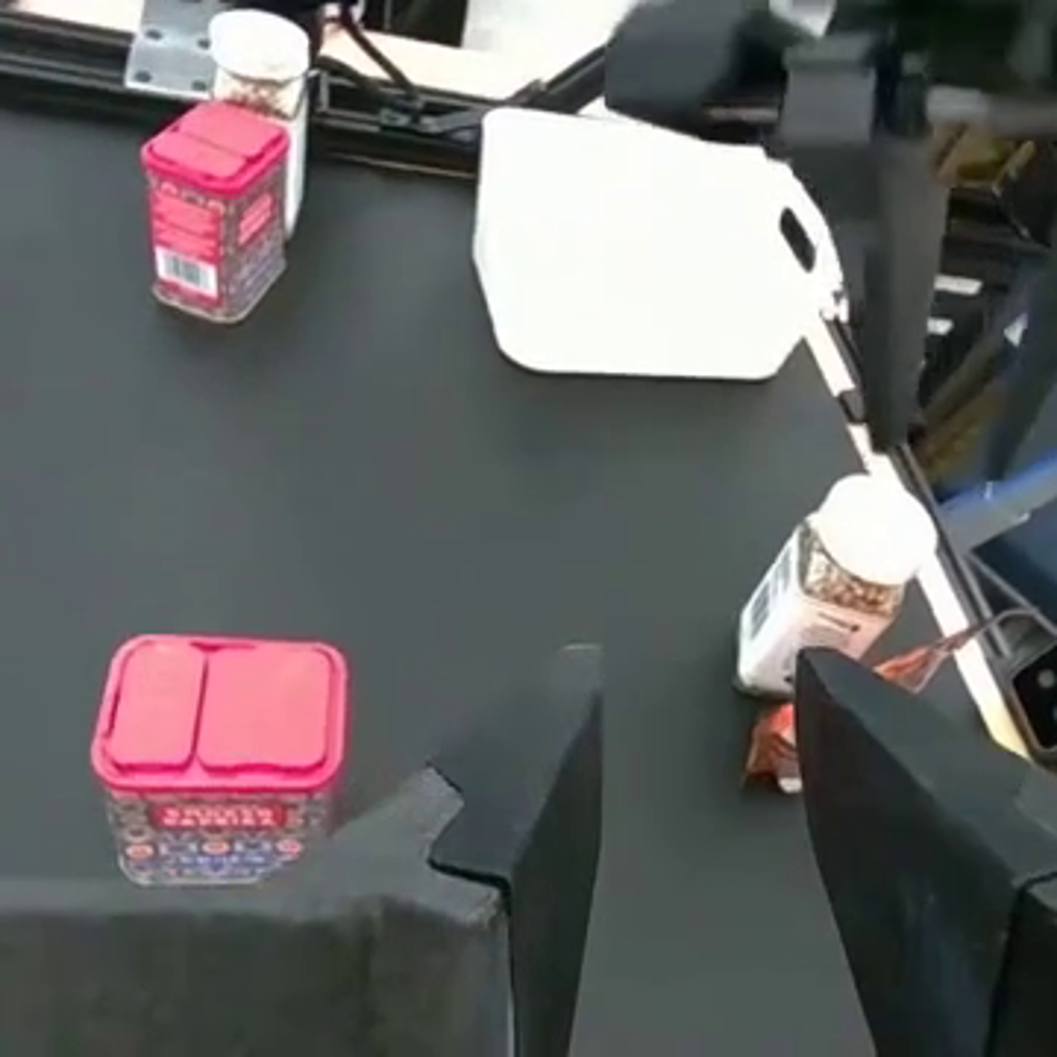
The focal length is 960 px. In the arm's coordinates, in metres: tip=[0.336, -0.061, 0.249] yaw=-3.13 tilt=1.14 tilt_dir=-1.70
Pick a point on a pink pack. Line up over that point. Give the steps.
Pink pack: pixel (215, 750)
Where the gripper would land: below the picture
Error right in the picture ~ -0.077 m
Error up in the picture ~ 0.079 m
Picture right, in the arm's axes = (cos(yaw), sin(yaw)) = (cos(-3.13), sin(-3.13)) = (-1.000, -0.012)
Picture up, in the arm's axes = (-sin(yaw), cos(yaw)) = (0.012, -1.000)
Move = error right * picture right + error up * picture up = -0.077 * (-1.000, -0.012) + 0.079 * (0.012, -1.000) = (0.078, -0.078) m
New position = tip + move = (0.336, -0.061) + (0.078, -0.078) = (0.414, -0.139) m
Distance to move = sqrt(0.078**2 + (-0.078)**2) = 0.110 m
Lined up before moving (within 0.02 m)? 0.110 >= 0.02, so no
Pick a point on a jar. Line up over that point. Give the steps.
Jar: pixel (829, 591)
Where the gripper would land: below the picture
Error right in the picture ~ 0.123 m
Error up in the picture ~ 0.182 m
Picture right, in the arm's axes = (cos(yaw), sin(yaw)) = (cos(-3.13), sin(-3.13)) = (-1.000, -0.012)
Picture up, in the arm's axes = (-sin(yaw), cos(yaw)) = (0.012, -1.000)
Move = error right * picture right + error up * picture up = 0.123 * (-1.000, -0.012) + 0.182 * (0.012, -1.000) = (-0.121, -0.183) m
New position = tip + move = (0.336, -0.061) + (-0.121, -0.183) = (0.215, -0.244) m
Distance to move = sqrt((-0.121)**2 + (-0.183)**2) = 0.219 m
Lined up before moving (within 0.02 m)? 0.219 >= 0.02, so no
